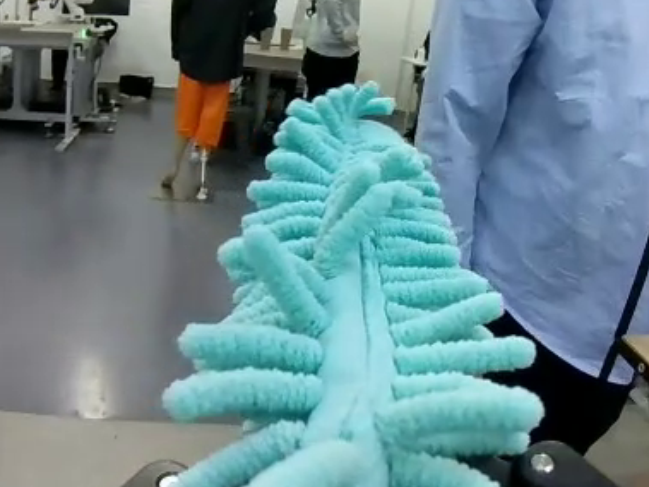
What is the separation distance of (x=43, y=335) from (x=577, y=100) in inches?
81.80

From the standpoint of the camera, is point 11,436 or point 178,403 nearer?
point 178,403

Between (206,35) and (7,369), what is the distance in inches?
80.98

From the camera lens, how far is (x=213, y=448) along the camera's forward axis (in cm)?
177.3

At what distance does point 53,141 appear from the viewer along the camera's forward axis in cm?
429.4

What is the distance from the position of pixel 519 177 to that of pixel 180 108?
9.978ft

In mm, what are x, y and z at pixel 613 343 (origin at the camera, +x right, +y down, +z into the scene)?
(229, 81, 451)

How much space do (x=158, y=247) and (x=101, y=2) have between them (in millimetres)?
2619

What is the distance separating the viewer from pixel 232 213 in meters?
3.49

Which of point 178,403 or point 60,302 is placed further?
point 60,302

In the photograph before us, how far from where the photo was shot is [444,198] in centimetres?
70.7

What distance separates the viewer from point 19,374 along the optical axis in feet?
6.25

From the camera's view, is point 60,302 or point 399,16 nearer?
point 60,302

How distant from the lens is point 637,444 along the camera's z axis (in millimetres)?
1922

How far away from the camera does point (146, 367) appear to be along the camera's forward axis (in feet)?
6.87

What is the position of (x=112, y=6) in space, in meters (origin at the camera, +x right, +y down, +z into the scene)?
(-1.698, -1.883, 4.501)

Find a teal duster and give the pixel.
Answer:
[351, 371]

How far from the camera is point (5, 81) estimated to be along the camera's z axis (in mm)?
4418
